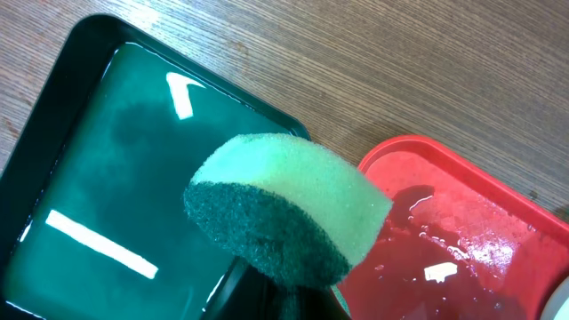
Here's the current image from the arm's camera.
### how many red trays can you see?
there's one red tray.

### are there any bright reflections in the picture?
yes, light is glaring off the shiny surfaces of both trays.

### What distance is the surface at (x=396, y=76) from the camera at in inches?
about 10 inches

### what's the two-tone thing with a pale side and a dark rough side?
it's a cleaning sponge with a scrubbing side.

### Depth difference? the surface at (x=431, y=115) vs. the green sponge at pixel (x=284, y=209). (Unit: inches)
about 7 inches

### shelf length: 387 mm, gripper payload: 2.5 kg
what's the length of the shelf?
387 mm

